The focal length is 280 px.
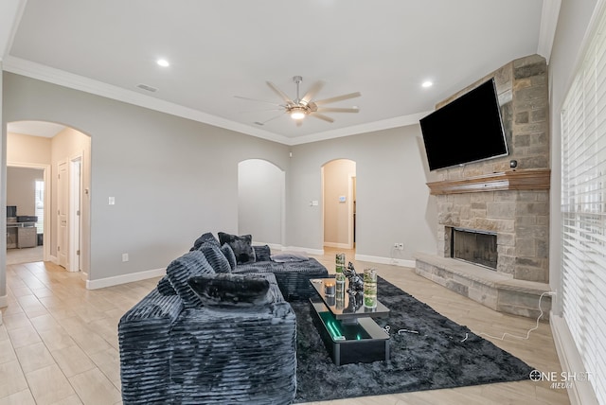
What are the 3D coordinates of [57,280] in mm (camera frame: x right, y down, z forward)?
(-3988, 1268, 4555)

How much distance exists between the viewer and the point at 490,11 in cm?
258

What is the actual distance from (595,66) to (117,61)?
4.44 meters

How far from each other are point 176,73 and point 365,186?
4.17m

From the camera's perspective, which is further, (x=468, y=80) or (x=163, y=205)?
(x=163, y=205)

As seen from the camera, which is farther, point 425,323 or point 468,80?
point 468,80

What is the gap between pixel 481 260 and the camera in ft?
14.1

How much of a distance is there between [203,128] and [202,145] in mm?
335

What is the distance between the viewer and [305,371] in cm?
211

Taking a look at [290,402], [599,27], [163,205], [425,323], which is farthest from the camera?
[163,205]

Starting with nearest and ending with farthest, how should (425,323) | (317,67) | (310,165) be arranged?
(425,323) < (317,67) < (310,165)

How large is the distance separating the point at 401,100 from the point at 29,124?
6.62 metres

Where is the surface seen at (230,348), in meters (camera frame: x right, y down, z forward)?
(-0.44, 0.89, 1.71)

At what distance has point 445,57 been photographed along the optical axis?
338cm

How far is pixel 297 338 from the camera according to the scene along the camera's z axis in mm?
2609

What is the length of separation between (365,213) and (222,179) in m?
3.16

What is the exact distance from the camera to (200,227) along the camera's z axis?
17.8 ft

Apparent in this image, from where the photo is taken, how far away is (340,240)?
26.7 feet

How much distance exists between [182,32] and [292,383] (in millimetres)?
3328

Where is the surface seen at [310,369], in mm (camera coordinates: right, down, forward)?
(54, 1267, 2127)

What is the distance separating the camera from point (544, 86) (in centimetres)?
329

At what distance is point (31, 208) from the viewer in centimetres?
876

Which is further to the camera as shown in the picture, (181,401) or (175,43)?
(175,43)
